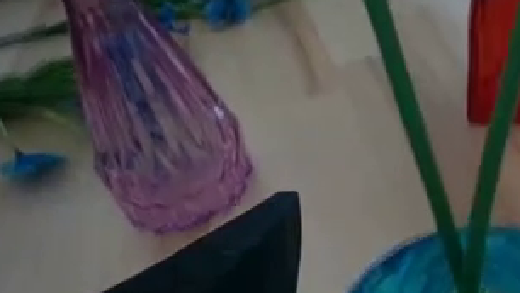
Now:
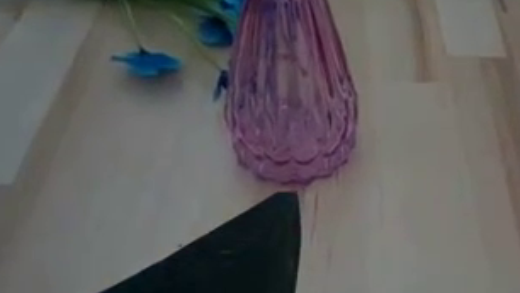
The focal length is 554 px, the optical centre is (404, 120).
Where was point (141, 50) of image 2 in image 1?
[18, 154]
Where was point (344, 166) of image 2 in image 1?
[245, 191]
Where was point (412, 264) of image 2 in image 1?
[329, 260]
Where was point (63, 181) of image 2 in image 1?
out of view
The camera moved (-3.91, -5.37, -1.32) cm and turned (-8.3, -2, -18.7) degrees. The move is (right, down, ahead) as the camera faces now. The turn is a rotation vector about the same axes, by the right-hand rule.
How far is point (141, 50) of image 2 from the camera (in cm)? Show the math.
Same point in image 1: (18, 154)
Lens distortion: too large to triangulate
Estimated depth ≈ 32.8 cm
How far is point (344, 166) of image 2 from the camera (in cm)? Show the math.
Same point in image 1: (245, 191)
Lens distortion: small
With the camera's turn undone = (245, 191) rotated by (8.3, 2, 18.7) degrees = (264, 61)
Parallax in y = 61 - 166 = -105 px
Pixels from centre = 61 - 120 = -59 px
Depth = (focal length * move down - pixels from centre * move ahead) / parallax = (554 * (-5.37) - (-59) * (-1.32)) / (-105) = (-2974.98 - 77.88) / (-105) = -3052.86 / (-105) = 29.1 cm
